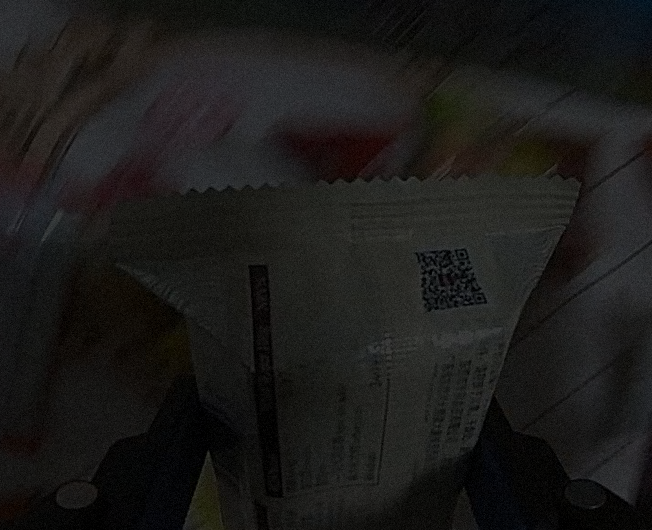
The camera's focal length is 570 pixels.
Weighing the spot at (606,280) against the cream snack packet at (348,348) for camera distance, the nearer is the cream snack packet at (348,348).
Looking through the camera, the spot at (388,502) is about 4.1 inches away.
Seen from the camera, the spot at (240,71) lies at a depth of 8.9 inches.
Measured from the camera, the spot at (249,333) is 3.5 inches away.
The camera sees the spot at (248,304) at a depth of 3.6 inches.
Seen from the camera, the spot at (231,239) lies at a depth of 3.6 inches.
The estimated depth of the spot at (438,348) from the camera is 3.6 inches.
